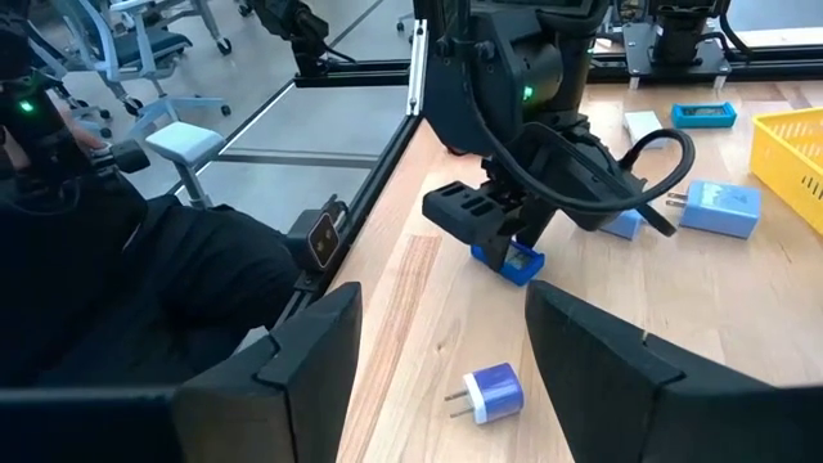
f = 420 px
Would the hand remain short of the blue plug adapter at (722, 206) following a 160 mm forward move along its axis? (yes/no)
Yes
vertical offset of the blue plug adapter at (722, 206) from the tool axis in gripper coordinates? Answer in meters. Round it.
0.05 m down
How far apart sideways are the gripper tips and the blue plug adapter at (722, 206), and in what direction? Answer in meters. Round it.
0.27 m right
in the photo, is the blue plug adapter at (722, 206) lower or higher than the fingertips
Higher
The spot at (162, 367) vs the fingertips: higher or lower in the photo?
Lower
